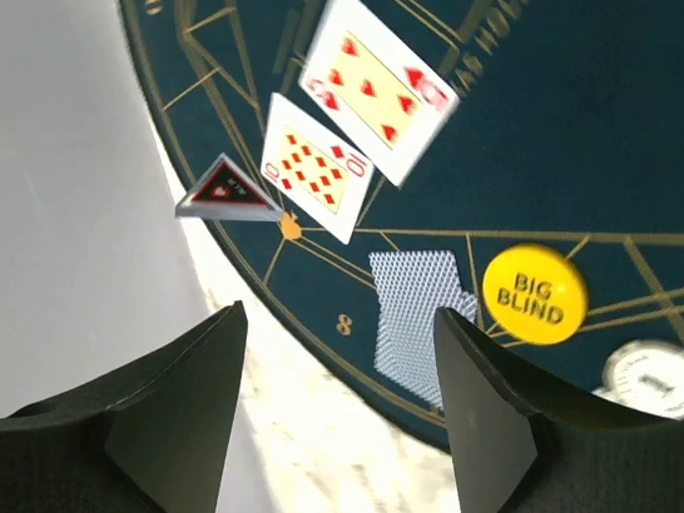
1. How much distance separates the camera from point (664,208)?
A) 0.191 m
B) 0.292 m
A) 0.191 m
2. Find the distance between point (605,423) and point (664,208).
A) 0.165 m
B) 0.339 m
A) 0.165 m
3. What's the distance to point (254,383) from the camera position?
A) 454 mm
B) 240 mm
A) 454 mm
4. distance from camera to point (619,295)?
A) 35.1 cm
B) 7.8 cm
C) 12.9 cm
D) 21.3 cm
D) 21.3 cm
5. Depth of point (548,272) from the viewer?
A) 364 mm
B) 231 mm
B) 231 mm
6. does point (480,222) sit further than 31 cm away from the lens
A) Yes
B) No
B) No
